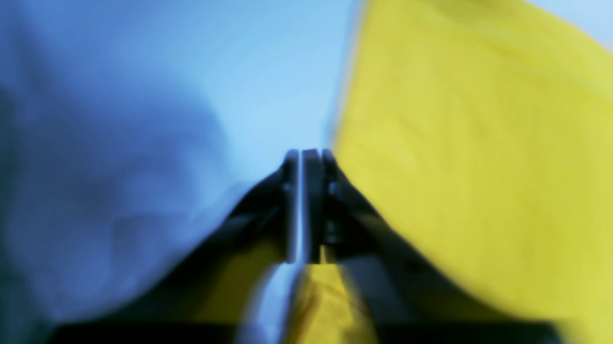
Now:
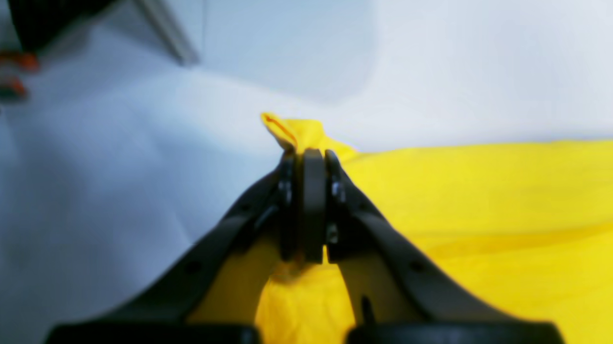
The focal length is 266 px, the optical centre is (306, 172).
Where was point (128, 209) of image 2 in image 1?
[179, 89]
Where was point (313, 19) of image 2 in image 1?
out of view
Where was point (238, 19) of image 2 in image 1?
out of view
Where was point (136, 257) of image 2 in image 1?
[181, 149]
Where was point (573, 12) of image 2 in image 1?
out of view
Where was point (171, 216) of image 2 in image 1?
[233, 112]
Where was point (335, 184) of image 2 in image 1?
on the gripper
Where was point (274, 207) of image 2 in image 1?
on the gripper
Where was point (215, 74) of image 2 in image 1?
out of view
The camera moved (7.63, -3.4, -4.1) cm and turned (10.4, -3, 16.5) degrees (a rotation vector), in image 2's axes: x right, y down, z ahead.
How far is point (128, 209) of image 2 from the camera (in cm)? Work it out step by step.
Same point in image 1: (179, 89)
Lens distortion: small
With the camera's turn undone = (179, 89) rotated by (-10.4, 3, -16.5) degrees = (188, 175)
Parallax in x = 188 - 128 = 60 px
Pixels from centre = 188 - 306 = -118 px
Depth = (focal length · move right - pixels from centre · move ahead) / parallax = (266 · 7.63 - (-118) · (-4.1)) / 60 = (2029.58 - 483.8) / 60 = 1545.78 / 60 = 25.8 cm
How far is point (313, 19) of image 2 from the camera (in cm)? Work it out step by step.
Same point in image 1: out of view, so can't triangulate
Estimated depth ≈ 28.9 cm
